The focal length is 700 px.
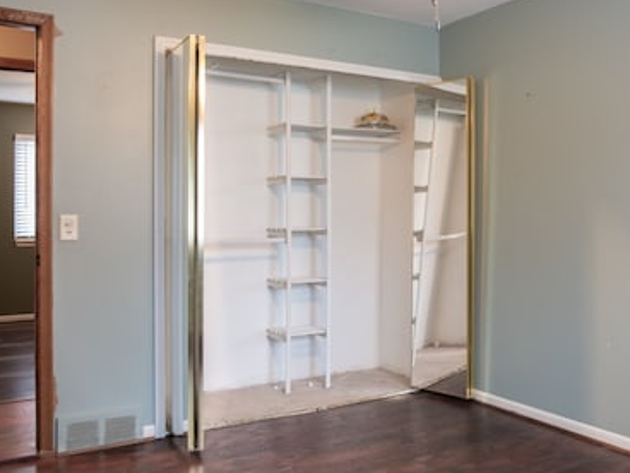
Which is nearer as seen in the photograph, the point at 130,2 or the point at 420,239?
the point at 130,2

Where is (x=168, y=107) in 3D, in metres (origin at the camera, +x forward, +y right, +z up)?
(3.69, -0.73, 0.65)

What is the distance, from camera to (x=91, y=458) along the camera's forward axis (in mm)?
3359

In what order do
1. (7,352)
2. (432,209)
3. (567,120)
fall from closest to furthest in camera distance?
(567,120)
(432,209)
(7,352)

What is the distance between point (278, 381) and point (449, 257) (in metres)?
1.39

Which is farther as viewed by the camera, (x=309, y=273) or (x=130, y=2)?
(x=309, y=273)

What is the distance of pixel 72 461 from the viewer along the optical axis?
3315 millimetres

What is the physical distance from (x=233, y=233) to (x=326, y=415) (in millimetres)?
1299

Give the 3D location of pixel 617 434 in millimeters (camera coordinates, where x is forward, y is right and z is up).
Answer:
(3267, 1493, -977)

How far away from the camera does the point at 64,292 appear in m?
3.46

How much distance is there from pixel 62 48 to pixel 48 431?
5.92 ft

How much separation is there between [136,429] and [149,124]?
1544 millimetres

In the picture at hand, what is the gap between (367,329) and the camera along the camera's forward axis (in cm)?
493

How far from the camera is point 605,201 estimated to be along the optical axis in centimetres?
335

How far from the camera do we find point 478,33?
13.9 ft

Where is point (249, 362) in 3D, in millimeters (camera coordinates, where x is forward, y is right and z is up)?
(4536, -421, -817)

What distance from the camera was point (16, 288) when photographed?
25.9 ft

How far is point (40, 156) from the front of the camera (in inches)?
134

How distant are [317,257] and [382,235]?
510 millimetres

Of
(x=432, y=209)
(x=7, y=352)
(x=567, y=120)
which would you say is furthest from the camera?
(x=7, y=352)

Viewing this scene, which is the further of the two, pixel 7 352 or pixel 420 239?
pixel 7 352

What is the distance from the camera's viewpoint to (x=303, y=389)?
4.42m

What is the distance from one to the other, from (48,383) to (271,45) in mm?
2138
